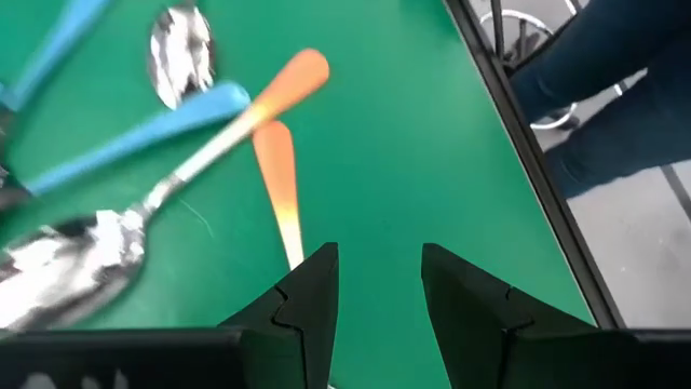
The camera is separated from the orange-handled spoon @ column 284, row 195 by 0.184 meters.
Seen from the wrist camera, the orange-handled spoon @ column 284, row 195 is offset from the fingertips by 0.044 meters to the left.
